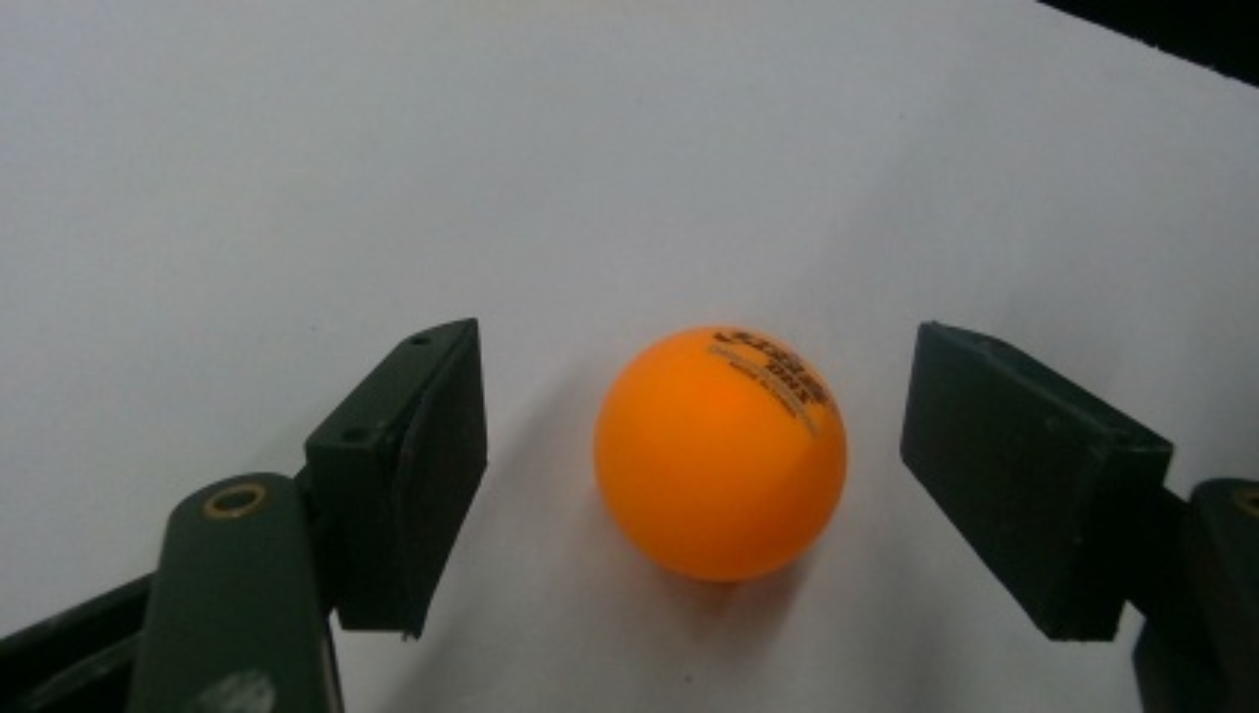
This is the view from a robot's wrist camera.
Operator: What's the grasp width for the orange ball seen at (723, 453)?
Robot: 3.7 cm.
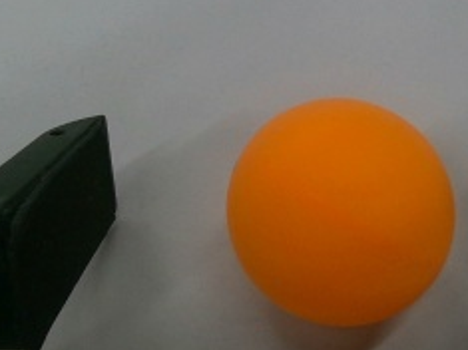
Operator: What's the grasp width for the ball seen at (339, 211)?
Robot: 3.9 cm.
